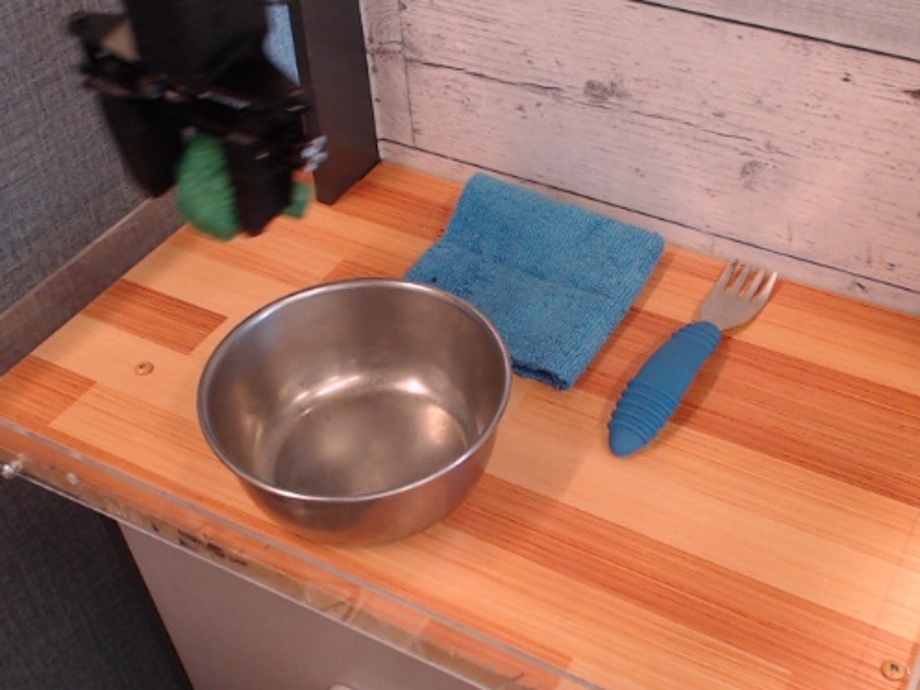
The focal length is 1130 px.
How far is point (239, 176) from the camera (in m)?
0.41
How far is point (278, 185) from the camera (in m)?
0.44
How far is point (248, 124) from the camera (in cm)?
40.3
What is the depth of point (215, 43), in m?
0.39
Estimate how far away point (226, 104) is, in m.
0.42
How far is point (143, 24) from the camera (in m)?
0.38
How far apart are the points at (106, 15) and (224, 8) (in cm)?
5.8
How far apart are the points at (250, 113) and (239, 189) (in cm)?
3.0
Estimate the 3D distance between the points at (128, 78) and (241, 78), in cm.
5.3
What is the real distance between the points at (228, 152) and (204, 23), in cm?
4.5
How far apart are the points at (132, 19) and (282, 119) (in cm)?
5.9
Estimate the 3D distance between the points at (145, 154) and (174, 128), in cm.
1.8
